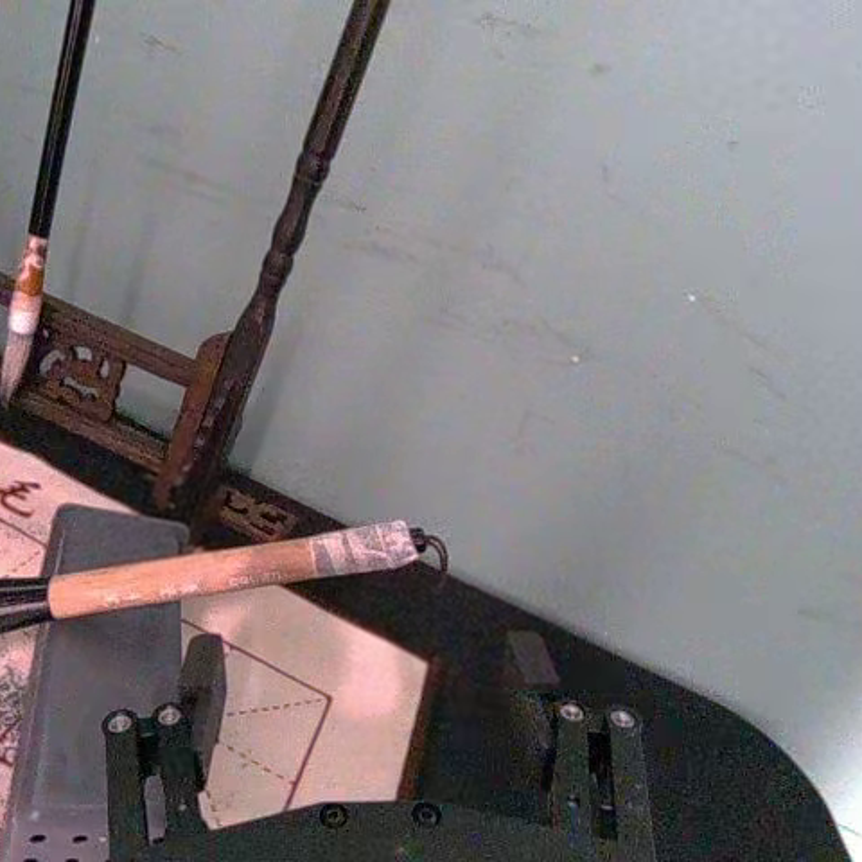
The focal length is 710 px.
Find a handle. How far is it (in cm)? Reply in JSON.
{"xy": [379, 546], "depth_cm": 21.8}
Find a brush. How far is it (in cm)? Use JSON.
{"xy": [24, 315], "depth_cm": 31.1}
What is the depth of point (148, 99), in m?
0.401
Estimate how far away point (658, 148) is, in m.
0.339
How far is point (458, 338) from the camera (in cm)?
39.8
